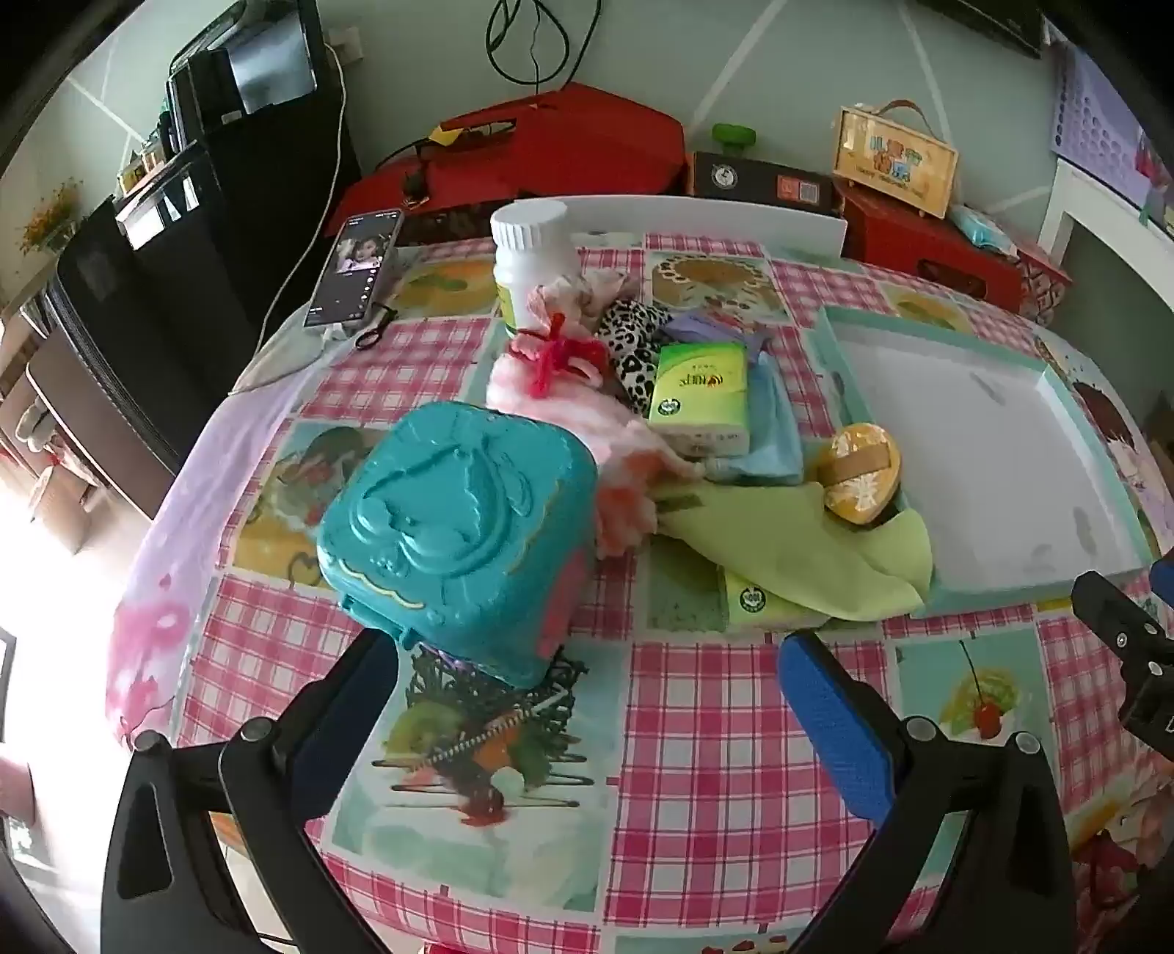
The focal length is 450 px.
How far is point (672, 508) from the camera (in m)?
0.188
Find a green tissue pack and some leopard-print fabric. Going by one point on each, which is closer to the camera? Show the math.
Green tissue pack: at (698, 395), depth ≈ 20.2 cm
Leopard-print fabric: at (629, 326), depth ≈ 24.3 cm
Comparison: 20.2 < 24.3
Answer: green tissue pack
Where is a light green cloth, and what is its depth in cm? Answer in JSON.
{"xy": [776, 538], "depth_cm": 17.0}
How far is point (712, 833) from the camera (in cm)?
13.3
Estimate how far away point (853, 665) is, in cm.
16.8
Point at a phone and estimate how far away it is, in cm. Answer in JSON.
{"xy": [365, 246], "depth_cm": 37.1}
